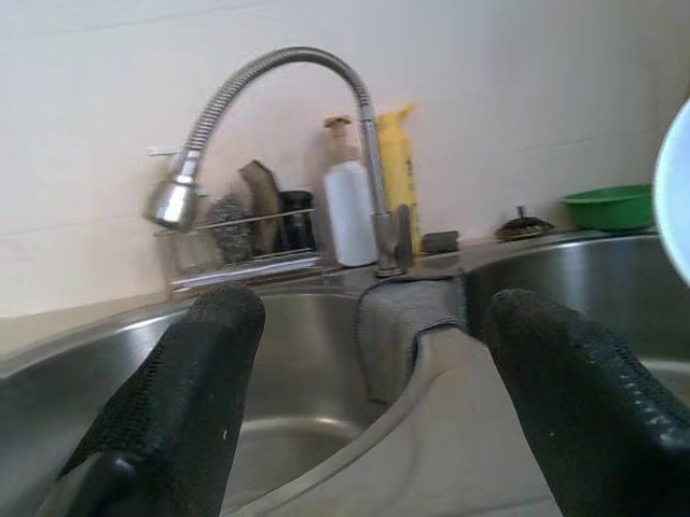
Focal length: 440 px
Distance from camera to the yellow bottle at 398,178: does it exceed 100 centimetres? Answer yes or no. No
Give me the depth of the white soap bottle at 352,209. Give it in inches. It's roughly 22.1 inches from the lens.
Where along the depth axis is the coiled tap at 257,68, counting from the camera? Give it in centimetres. Depth: 41.4 centimetres.
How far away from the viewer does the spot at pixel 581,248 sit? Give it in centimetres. Depth: 54.8 centimetres.
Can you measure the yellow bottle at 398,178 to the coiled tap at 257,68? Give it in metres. I'd say 0.237 metres.
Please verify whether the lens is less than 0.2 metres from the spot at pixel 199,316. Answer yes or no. Yes
